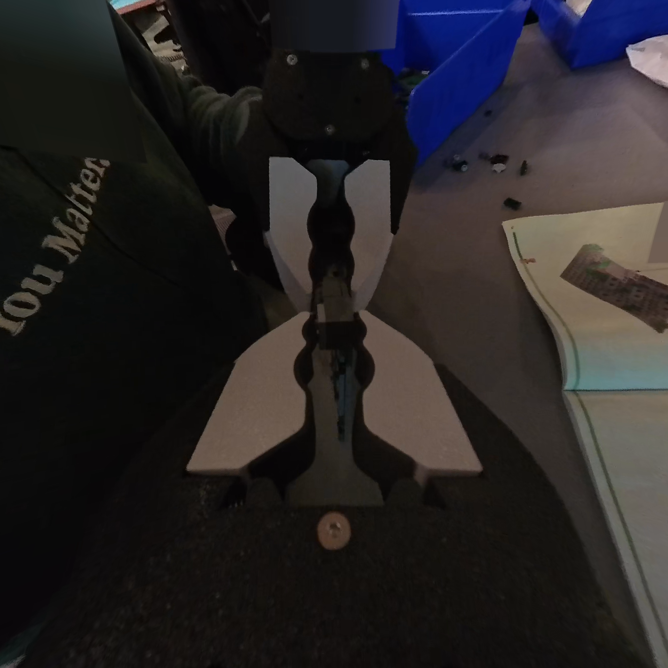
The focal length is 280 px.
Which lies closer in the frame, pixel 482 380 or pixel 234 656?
pixel 234 656

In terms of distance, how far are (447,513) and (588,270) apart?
0.998 feet

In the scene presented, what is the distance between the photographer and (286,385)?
0.280 ft

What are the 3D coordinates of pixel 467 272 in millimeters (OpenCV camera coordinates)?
(135, -62, 285)

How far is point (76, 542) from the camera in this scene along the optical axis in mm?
154

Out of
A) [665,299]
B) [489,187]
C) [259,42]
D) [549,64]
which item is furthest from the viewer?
[259,42]

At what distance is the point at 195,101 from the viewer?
0.306 meters

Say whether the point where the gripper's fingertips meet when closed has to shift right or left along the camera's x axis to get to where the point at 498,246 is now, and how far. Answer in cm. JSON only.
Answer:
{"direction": "right", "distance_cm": 17.1}

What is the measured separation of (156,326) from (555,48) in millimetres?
710

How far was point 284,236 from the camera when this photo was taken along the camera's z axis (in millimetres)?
154

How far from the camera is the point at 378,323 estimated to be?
0.380 ft

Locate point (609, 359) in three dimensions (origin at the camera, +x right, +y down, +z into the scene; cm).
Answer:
(19.7, 1.9, 20.0)

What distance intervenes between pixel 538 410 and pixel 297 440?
0.717ft

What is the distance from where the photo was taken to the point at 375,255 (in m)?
0.157

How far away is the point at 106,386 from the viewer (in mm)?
163

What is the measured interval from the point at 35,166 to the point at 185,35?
1.222 meters

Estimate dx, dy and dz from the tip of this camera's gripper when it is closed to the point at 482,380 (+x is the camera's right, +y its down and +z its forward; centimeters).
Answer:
(12.2, 4.6, 8.7)

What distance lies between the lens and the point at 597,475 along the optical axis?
18.3 centimetres

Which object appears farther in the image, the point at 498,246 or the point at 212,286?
the point at 498,246

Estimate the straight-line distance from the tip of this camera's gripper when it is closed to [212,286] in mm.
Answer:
154

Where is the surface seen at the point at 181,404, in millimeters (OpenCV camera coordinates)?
(-112, 52, 205)

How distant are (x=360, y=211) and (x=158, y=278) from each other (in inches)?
5.87

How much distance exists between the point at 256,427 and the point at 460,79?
1.485 feet

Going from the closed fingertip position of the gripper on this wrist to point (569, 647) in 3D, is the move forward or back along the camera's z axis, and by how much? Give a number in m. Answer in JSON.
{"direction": "back", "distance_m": 0.106}

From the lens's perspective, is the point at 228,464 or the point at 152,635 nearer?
the point at 152,635

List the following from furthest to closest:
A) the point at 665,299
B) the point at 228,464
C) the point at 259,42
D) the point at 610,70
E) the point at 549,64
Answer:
1. the point at 259,42
2. the point at 549,64
3. the point at 610,70
4. the point at 665,299
5. the point at 228,464

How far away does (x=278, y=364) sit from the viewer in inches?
3.70
